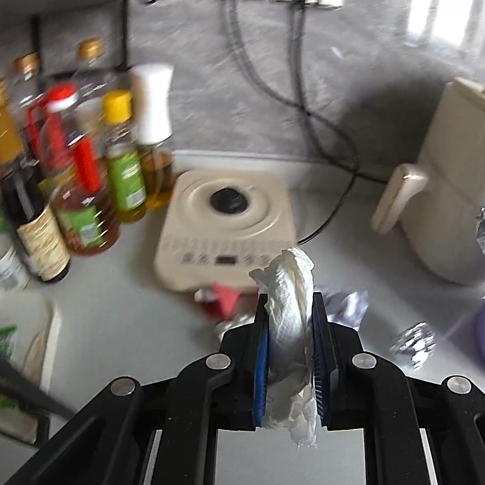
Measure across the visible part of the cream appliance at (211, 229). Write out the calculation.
Actual span ≈ 17.3 cm
Endpoints: (162, 229), (295, 230)
Span in pixels = √((295 - 162)² + (230 - 229)²) = 133 px
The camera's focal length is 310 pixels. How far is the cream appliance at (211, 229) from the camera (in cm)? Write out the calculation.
Distance = focal length · actual span / span in pixels = 310 · 17.3 / 133 = 40.3 cm
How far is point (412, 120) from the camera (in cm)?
47.8
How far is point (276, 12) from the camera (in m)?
0.350
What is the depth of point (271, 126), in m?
0.468
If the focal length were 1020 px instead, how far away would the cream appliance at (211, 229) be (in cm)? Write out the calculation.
Distance = focal length · actual span / span in pixels = 1020 · 17.3 / 133 = 132.7 cm
